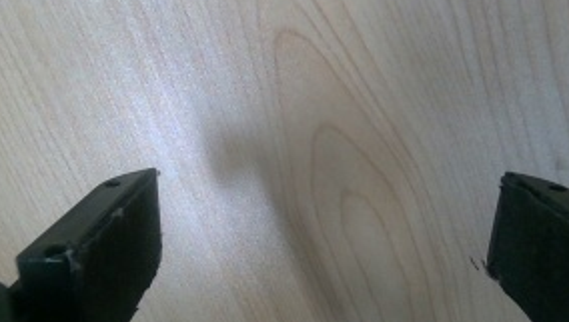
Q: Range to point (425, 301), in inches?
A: I'd estimate 5.4 in.
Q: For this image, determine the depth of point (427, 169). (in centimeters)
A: That's 13.0 cm.
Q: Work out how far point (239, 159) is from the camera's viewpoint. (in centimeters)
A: The depth is 13.3 cm.
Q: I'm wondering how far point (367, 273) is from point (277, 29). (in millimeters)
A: My estimate is 80 mm.
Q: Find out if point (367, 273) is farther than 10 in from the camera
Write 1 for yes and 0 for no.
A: 0
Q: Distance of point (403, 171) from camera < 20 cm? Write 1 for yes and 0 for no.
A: 1
